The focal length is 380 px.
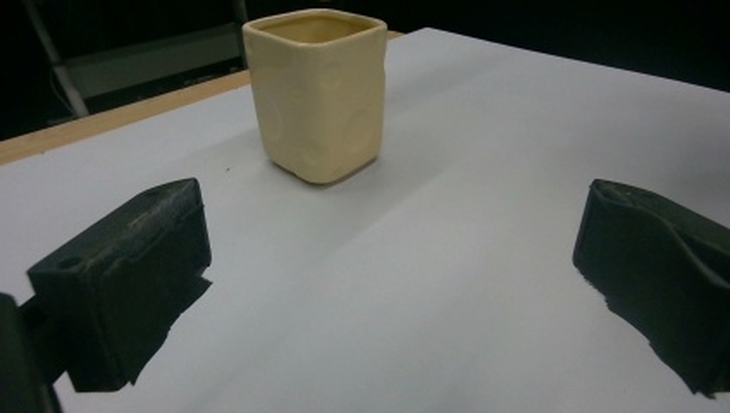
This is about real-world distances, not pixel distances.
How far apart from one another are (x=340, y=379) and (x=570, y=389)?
11.0cm

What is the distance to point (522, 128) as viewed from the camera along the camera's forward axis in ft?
1.255

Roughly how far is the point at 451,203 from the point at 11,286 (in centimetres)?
28.7

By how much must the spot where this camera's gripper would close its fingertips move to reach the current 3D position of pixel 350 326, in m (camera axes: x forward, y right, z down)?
(0.091, -0.018, 0.063)

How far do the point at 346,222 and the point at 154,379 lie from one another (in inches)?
5.68

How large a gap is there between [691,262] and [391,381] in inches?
5.72

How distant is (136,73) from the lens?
151.2 cm

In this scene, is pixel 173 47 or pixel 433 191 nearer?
pixel 433 191

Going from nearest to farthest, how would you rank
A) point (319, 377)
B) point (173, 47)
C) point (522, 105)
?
point (319, 377) → point (522, 105) → point (173, 47)

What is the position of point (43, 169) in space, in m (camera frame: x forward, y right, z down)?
(0.316, -0.274, -0.032)

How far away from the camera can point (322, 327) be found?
0.201 m

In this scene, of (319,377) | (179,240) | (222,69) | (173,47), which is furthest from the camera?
(222,69)

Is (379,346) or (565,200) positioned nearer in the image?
(379,346)

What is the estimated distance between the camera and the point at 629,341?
0.198 meters

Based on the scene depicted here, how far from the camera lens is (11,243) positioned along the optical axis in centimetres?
24.6

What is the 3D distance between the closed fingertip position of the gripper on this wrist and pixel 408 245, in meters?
0.142

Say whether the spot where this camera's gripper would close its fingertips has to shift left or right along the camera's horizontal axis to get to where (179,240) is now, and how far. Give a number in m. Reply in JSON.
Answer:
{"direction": "left", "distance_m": 0.043}

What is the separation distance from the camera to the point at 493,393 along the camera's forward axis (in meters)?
0.175

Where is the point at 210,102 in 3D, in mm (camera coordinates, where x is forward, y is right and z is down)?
(425, -176, -119)

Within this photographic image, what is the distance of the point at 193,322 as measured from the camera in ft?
0.663

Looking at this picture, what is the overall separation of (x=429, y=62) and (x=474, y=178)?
284mm

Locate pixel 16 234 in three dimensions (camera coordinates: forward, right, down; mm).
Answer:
(253, -238, 19)

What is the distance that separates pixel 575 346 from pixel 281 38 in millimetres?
246

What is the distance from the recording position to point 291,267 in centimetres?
23.4

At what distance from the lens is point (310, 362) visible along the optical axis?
0.186 meters

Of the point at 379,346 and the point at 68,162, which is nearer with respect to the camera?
the point at 379,346

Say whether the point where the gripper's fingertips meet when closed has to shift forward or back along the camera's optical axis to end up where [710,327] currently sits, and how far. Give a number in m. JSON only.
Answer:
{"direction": "back", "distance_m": 0.052}
